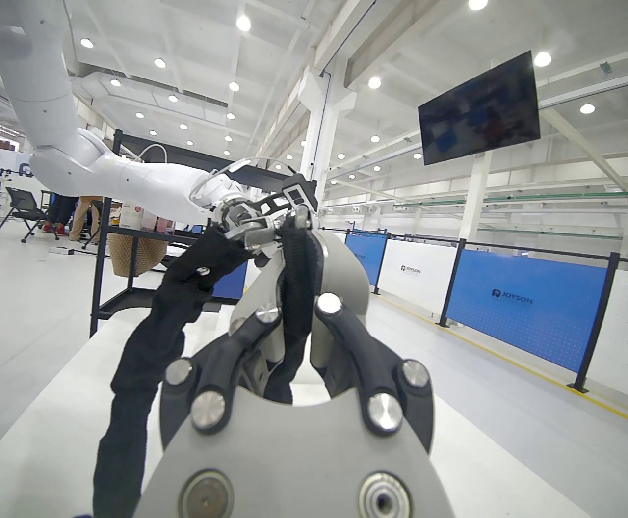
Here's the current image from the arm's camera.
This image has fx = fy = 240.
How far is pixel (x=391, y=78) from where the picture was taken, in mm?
3245
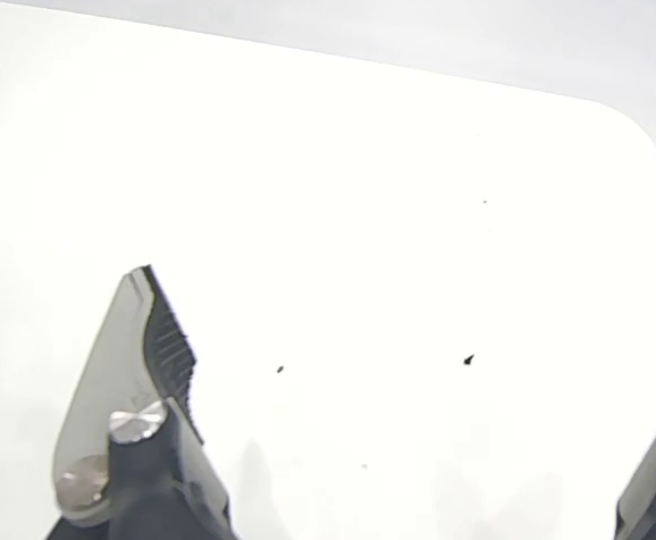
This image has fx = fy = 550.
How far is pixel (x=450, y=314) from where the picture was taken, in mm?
290
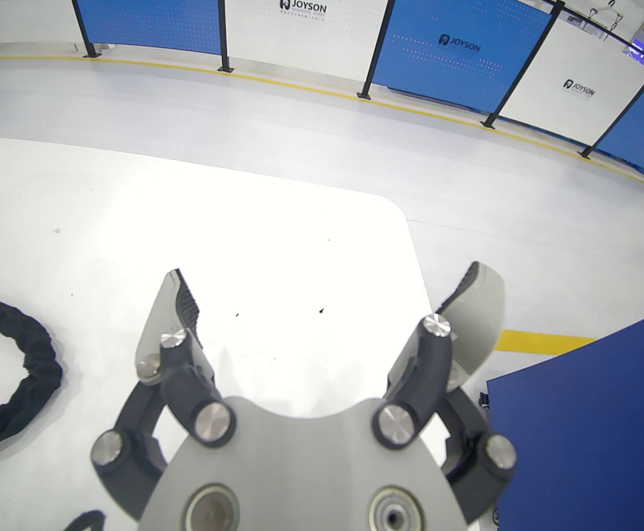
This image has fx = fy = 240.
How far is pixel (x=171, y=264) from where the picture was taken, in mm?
277
